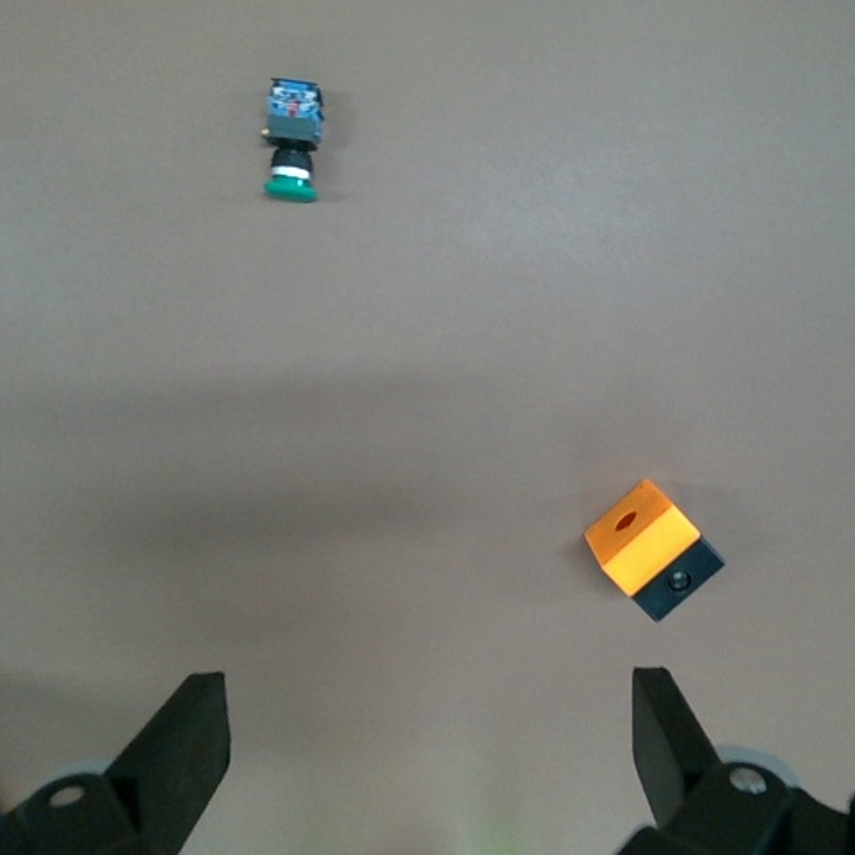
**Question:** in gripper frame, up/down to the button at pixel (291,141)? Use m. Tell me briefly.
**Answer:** 0.228 m up in the wrist view.

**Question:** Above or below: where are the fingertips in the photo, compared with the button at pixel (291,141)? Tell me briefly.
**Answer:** The fingertips appear below the button at pixel (291,141) in the photo.

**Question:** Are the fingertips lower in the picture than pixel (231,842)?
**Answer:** No.

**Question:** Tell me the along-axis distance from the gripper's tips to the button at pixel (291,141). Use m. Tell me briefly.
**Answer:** Around 0.359 m to go.

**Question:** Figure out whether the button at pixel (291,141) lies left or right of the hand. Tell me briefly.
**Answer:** Left, judging by the image.

